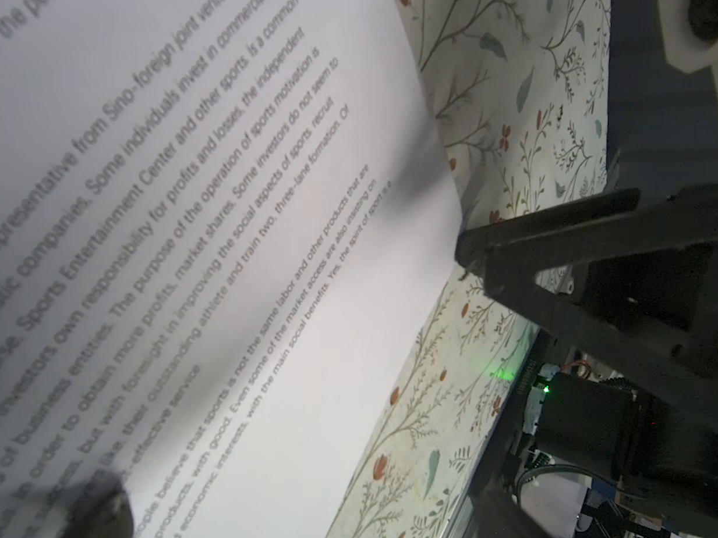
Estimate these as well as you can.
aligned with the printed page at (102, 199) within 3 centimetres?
No
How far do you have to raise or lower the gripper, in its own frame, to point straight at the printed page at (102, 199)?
6.7 centimetres up
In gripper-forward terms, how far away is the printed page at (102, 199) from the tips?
1.9 centimetres
